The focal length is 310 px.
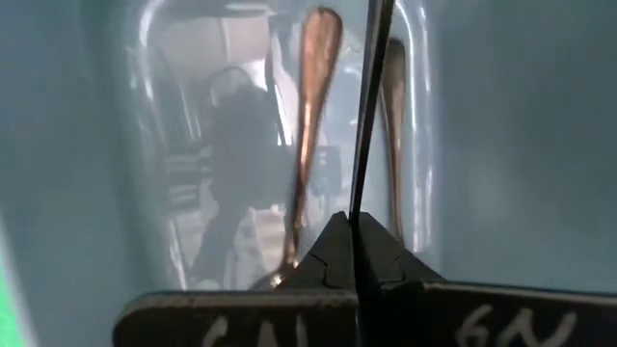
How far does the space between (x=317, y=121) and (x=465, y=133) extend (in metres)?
0.08

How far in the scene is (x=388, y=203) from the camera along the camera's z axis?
182mm

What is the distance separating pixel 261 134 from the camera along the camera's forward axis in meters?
0.16

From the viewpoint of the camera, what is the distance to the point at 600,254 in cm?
11.2

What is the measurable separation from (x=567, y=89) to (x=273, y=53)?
12.4cm

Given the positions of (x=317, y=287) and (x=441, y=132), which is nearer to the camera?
(x=317, y=287)

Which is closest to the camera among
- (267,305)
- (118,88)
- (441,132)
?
(267,305)

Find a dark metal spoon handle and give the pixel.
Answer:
[371,106]

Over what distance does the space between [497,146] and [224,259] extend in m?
0.15

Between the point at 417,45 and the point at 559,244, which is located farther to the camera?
the point at 417,45

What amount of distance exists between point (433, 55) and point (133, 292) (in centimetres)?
19.6

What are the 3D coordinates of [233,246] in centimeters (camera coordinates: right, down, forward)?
(-4.2, 3.8, 17.0)

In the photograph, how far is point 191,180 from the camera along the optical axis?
161 millimetres

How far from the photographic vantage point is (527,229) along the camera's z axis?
0.450 ft

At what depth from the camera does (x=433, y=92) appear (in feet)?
0.56

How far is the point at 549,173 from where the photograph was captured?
12.5 cm

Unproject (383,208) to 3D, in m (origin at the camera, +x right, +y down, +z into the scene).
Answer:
(0.041, 0.019, 0.182)

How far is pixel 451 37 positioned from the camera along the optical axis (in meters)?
0.15
